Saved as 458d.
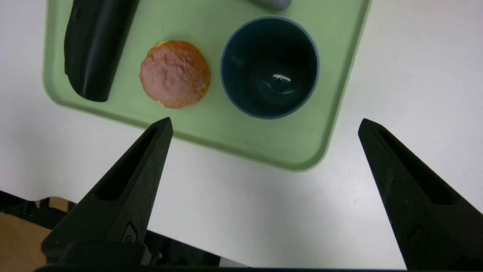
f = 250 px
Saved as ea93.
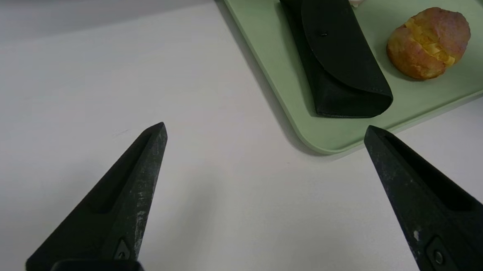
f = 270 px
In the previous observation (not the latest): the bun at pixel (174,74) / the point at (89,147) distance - 201 millimetres
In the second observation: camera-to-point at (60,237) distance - 66 millimetres
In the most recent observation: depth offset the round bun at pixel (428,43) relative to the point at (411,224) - 189 millimetres
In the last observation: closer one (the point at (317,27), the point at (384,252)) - the point at (384,252)
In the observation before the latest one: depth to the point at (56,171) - 364 millimetres
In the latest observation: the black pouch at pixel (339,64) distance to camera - 259 millimetres
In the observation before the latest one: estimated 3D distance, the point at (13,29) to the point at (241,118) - 352 millimetres
